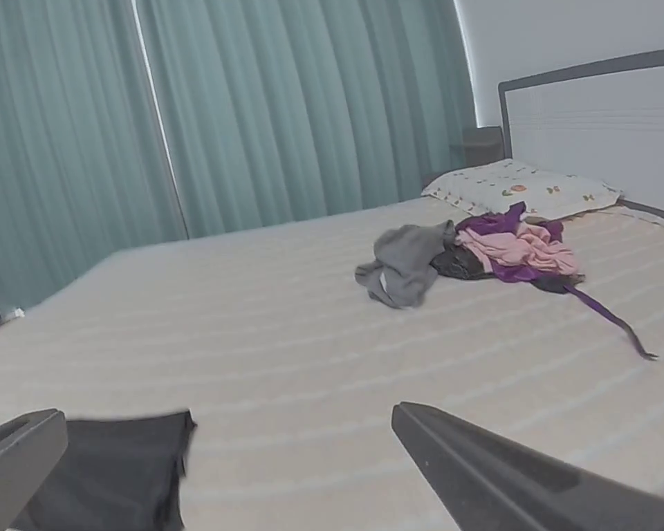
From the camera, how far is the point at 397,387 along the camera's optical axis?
51.6cm

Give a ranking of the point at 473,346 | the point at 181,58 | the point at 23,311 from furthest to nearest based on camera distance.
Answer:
1. the point at 23,311
2. the point at 181,58
3. the point at 473,346

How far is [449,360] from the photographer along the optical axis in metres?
0.556

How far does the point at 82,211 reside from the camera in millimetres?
1766

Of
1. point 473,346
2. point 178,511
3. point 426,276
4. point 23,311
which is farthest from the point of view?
point 23,311

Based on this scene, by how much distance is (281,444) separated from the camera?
42.8 cm

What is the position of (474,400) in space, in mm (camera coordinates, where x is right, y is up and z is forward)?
(193, -175, 470)

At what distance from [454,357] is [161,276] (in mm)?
957

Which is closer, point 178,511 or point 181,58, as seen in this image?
point 178,511

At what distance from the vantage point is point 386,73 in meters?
1.766

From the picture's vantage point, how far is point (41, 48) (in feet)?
4.577

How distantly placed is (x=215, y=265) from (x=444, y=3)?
179.7 centimetres

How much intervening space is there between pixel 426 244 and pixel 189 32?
1.641 m

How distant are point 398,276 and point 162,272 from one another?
2.728 feet

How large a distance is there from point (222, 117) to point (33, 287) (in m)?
1.753

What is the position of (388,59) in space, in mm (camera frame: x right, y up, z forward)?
(342, 1046, 1740)

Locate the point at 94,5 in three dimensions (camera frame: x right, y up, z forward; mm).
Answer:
(-1218, 1458, 1380)

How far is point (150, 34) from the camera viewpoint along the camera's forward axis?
150.1 centimetres

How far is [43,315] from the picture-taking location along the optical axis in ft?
2.842

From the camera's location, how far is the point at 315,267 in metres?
1.017

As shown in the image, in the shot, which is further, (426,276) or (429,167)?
(429,167)

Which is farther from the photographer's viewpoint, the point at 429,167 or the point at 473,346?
the point at 429,167

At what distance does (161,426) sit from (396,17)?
79.97 inches
